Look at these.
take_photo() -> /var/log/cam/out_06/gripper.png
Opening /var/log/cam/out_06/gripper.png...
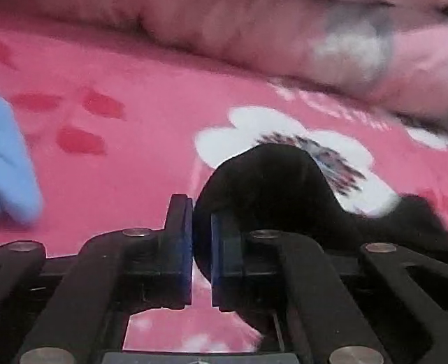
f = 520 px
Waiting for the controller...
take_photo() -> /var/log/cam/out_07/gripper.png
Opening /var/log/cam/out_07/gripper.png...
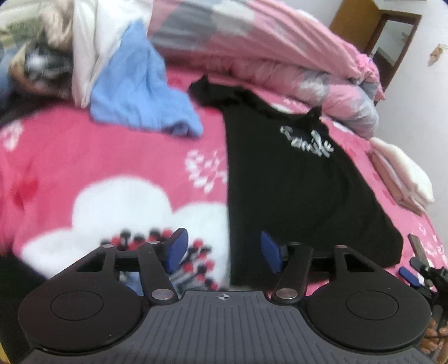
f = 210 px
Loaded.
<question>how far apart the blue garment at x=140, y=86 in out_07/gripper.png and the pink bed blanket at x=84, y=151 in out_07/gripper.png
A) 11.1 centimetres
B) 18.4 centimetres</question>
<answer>B)</answer>
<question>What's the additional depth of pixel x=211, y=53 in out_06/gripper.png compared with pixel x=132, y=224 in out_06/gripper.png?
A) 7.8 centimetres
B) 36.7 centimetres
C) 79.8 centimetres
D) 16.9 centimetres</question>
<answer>B)</answer>
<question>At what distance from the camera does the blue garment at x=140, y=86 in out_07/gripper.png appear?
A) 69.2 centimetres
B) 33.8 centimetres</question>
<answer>B)</answer>
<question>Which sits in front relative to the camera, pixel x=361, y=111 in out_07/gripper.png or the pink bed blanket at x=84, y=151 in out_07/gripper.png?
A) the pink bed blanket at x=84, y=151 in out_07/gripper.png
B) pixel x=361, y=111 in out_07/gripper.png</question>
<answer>A)</answer>
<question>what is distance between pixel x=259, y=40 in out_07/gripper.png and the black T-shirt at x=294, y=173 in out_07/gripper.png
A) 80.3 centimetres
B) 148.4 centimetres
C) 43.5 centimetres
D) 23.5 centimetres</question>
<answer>C)</answer>
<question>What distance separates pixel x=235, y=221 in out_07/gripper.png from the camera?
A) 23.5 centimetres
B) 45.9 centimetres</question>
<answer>A)</answer>
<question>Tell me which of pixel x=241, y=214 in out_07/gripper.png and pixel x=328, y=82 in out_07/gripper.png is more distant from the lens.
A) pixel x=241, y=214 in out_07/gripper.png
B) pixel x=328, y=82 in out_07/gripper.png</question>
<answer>B)</answer>
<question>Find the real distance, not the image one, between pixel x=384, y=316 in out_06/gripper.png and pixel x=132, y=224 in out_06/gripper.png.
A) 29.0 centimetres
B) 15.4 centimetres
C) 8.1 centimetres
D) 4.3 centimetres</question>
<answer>A)</answer>
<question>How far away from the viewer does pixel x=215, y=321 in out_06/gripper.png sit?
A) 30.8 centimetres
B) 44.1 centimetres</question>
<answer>A)</answer>
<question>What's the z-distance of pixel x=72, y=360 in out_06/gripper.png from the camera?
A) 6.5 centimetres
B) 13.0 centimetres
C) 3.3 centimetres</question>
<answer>A)</answer>
